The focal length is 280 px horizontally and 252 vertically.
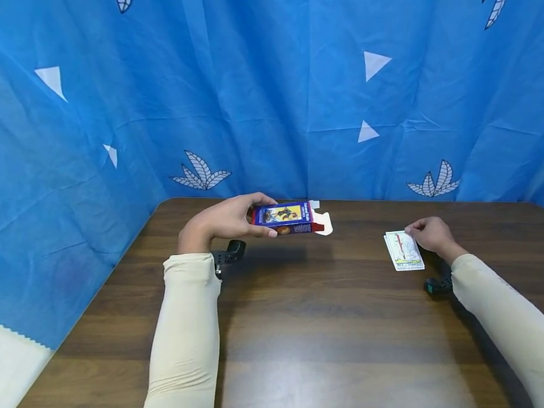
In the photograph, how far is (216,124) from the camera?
62.3 centimetres

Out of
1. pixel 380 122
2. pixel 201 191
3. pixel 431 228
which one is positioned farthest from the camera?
pixel 201 191

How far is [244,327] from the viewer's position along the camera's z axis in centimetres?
48.2

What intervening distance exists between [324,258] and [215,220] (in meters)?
0.265

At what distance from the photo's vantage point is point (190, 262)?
40.0 centimetres

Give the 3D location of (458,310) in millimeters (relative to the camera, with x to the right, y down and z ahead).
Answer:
(333, 212, 457)

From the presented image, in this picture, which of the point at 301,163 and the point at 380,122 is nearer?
the point at 380,122

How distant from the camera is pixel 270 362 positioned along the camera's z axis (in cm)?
43.1

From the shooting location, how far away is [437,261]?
526 mm

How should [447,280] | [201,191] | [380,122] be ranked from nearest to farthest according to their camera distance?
1. [447,280]
2. [380,122]
3. [201,191]

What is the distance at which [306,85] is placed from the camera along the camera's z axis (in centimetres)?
51.4

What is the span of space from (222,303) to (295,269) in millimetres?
152

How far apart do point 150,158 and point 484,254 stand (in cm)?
76.7

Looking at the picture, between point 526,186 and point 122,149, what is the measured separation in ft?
3.083

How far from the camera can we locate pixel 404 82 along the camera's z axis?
0.509 metres

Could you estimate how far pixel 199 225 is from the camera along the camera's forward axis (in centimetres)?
42.0

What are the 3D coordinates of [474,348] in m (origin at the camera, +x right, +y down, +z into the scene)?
(0.325, 0.260, 0.405)

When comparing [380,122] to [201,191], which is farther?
[201,191]

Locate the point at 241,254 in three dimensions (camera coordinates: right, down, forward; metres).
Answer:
(-0.048, 0.091, 0.466)

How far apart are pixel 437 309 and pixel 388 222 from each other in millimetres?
247

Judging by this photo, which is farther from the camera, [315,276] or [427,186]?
[427,186]

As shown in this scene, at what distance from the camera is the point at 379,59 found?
19.14 inches

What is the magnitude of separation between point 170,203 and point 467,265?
0.689 meters
